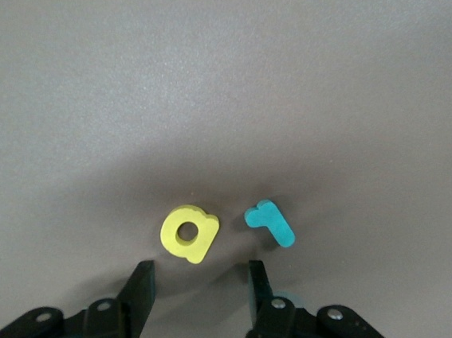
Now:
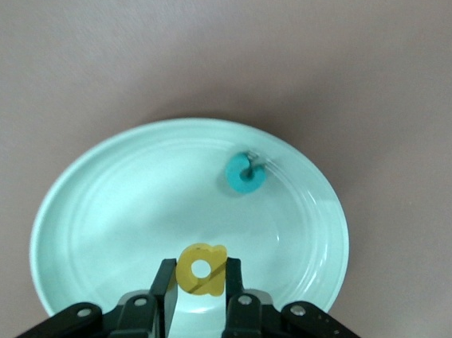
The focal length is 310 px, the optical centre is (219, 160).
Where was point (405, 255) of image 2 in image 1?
out of view
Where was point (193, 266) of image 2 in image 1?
moved
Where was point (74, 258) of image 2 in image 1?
out of view
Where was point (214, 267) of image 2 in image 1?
moved
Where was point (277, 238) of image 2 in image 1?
out of view
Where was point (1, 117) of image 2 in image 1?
out of view
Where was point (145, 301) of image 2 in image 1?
on the gripper
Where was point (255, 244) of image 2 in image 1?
out of view
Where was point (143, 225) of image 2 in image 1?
out of view
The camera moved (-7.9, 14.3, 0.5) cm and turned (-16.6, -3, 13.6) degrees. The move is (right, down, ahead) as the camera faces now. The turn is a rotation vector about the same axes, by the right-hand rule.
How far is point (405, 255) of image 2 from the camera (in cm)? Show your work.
Match in image 1: out of view, so can't triangulate
Depth by eye ≈ 23.7 cm
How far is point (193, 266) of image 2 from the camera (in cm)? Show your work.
Match in image 1: it moved, so can't triangulate
Depth by eye ≈ 15.7 cm
